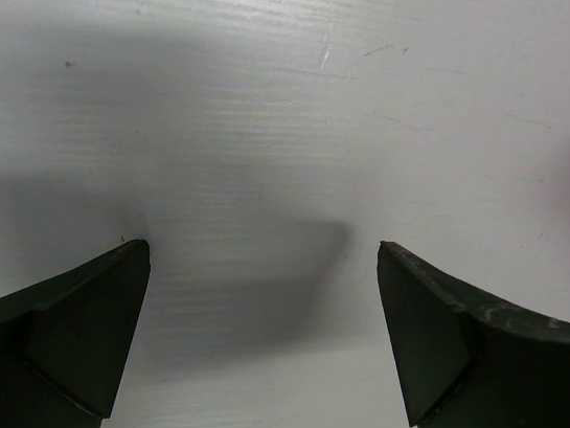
How far from the camera would you say the point at (86, 138) is?
=> Around 13.0 cm.
Camera distance of the point at (478, 159)?
=> Around 17.4 cm.
Can you tell me which is farther away, the point at (106, 53) or the point at (403, 139)?
=> The point at (403, 139).
I want to know how far the point at (422, 205) is from the camera.
=> Around 17.6 cm.
How far is the point at (478, 159) to the point at (86, 138)?
=> Around 15.3 cm.
